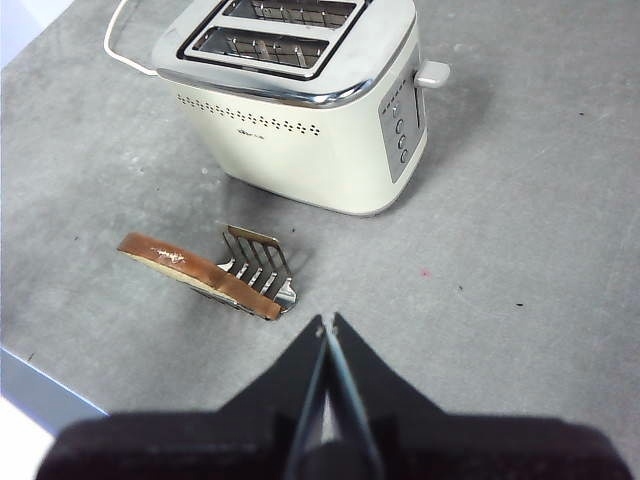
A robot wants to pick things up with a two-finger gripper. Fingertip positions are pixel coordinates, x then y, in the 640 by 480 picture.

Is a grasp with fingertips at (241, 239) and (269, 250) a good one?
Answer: No

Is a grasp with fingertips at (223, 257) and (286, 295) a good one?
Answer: No

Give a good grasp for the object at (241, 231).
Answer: [[250, 266], [270, 227]]

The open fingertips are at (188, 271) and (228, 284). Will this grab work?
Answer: No

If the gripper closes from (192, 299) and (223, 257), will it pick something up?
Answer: Yes

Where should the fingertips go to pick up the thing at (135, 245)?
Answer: [[173, 294], [191, 247]]

